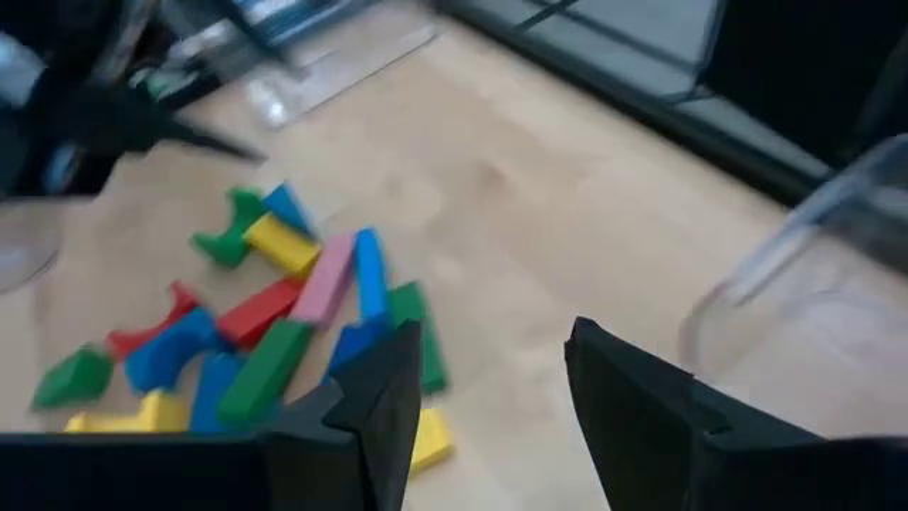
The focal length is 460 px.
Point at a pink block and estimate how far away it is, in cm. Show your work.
Location: (314, 311)
Endpoints: (308, 321), (352, 235)
Size in pixels = √((352 − 308)² + (321 − 235)²) = 97 px
Physical size ≈ 7.3 cm
Distance = focal length × physical size / size in pixels = 460 × 7.3 / 97 = 34.6 cm
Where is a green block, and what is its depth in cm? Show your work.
Location: (253, 392)
Endpoints: (232, 425), (300, 323)
Size in pixels = √((300 − 232)² + (425 − 323)²) = 123 px
Physical size ≈ 7.2 cm
Distance = focal length × physical size / size in pixels = 460 × 7.2 / 123 = 26.9 cm
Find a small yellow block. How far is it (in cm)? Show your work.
Location: (433, 449)
Endpoints: (430, 466), (440, 412)
Size in pixels = √((440 − 430)² + (466 − 412)²) = 55 px
Physical size ≈ 2.8 cm
Distance = focal length × physical size / size in pixels = 460 × 2.8 / 55 = 23.4 cm
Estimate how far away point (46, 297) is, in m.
0.401
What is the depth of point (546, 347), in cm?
28.0
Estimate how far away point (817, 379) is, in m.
0.238
